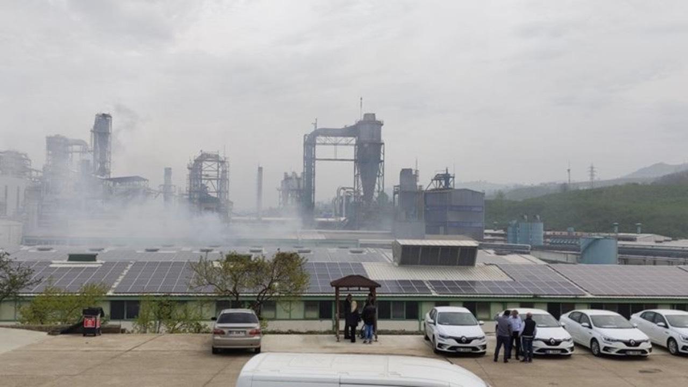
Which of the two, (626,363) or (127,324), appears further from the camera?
(127,324)

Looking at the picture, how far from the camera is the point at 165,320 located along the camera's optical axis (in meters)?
29.8

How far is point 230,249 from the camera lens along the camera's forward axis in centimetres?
6512

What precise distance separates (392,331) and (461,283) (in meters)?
12.3

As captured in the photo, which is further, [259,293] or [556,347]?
[259,293]

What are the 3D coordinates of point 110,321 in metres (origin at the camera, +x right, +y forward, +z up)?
(-12.98, 34.69, -7.13)

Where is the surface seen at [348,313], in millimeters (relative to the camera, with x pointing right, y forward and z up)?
(140, 21641, -4148)

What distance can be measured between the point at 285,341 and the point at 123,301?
1716cm

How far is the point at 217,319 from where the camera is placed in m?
19.4

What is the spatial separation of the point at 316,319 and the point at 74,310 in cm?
1283

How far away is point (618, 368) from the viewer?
56.4 feet

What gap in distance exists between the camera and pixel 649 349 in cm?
1844

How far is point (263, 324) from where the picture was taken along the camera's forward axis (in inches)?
1103

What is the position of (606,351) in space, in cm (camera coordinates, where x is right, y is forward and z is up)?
(782, 1858, -470)

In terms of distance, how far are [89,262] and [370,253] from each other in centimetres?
2258

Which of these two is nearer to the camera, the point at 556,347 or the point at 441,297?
the point at 556,347

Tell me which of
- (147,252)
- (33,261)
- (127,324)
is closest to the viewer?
(127,324)

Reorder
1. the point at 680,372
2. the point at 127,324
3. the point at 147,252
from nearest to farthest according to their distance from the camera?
1. the point at 680,372
2. the point at 127,324
3. the point at 147,252

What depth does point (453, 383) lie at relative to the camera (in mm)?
8109

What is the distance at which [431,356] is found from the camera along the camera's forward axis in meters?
18.9

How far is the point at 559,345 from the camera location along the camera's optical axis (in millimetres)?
18594

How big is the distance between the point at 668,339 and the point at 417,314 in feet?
57.9

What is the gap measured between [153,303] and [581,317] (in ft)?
64.5
